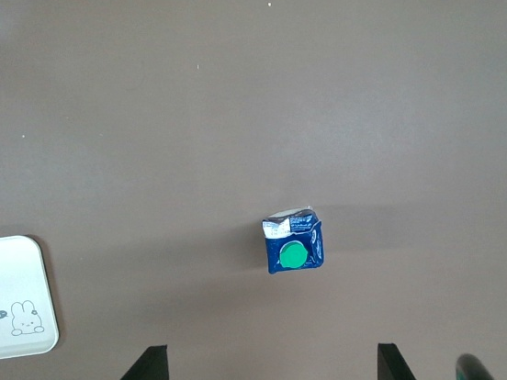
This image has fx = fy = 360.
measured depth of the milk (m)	0.427
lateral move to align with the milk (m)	0.011 to the right
